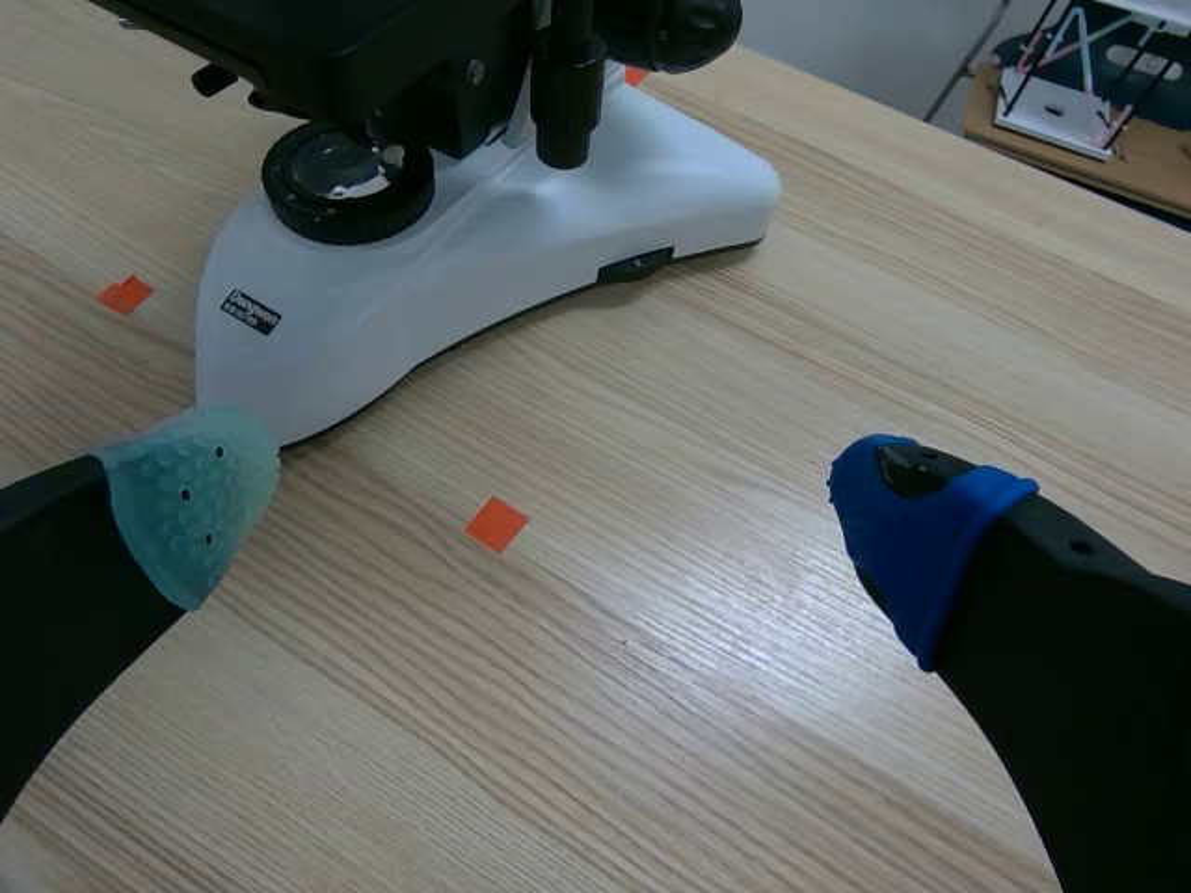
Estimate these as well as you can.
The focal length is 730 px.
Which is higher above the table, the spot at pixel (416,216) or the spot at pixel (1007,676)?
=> The spot at pixel (1007,676) is higher.
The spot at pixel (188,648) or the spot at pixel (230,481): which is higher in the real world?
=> The spot at pixel (230,481) is higher.
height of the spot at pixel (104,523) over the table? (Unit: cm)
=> Its height is 19.9 cm.
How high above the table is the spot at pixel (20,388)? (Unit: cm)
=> Its height is 0.0 cm.
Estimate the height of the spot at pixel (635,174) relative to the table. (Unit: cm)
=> It's 5.4 cm up.
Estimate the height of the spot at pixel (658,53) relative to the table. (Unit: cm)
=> It's 12.5 cm up.
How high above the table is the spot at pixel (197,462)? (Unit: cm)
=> Its height is 19.3 cm.
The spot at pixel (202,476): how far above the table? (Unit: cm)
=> Its height is 19.1 cm.
